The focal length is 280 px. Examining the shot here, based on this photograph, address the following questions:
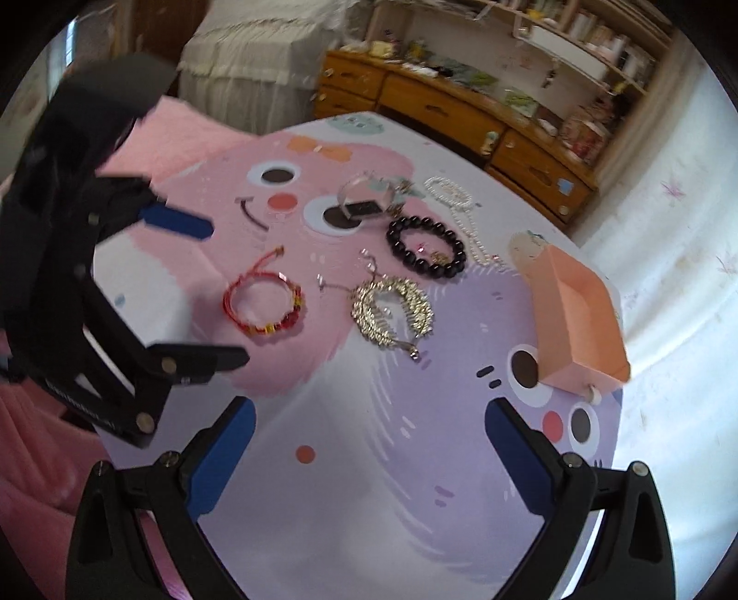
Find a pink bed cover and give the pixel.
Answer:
(37,462)

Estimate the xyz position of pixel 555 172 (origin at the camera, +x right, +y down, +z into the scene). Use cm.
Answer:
(57.6, -45.5, 65.5)

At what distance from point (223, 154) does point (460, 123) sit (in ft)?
2.603

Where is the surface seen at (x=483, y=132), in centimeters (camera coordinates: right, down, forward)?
(36.9, -60.8, 72.6)

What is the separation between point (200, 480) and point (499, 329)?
27.1cm

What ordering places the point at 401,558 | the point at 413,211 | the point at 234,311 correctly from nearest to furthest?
the point at 401,558, the point at 234,311, the point at 413,211

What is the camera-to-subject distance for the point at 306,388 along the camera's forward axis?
192mm

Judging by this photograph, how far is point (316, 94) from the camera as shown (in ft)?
3.220

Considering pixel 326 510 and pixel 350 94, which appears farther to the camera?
pixel 350 94

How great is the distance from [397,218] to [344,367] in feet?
0.627

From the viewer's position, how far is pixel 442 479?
0.583 feet

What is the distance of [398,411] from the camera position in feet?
0.651

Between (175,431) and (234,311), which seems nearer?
(175,431)

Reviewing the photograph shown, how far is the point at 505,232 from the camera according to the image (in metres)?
0.362

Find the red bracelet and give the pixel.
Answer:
[265,303]

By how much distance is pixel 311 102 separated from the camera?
1078 mm

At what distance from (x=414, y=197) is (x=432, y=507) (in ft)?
1.130

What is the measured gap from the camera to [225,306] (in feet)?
0.670

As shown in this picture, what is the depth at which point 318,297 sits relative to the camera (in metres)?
0.233
